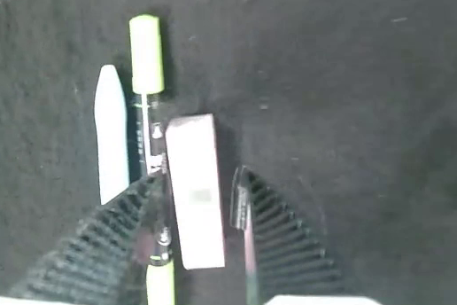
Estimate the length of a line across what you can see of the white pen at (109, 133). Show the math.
Real size ≈ 1.1 cm
Endpoints: (96, 134), (126, 133)
Size in pixels = √((126 - 96)² + (134 - 133)²) = 30 px
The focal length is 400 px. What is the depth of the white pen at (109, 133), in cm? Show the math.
Distance = focal length × real size / size in pixels = 400 × 1.1 / 30 = 14.7 cm
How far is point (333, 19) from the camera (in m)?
0.144
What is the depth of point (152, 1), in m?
0.144
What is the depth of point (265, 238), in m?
0.100
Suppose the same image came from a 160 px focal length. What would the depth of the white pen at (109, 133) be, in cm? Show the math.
Distance = focal length × real size / size in pixels = 160 × 1.1 / 30 = 5.9 cm
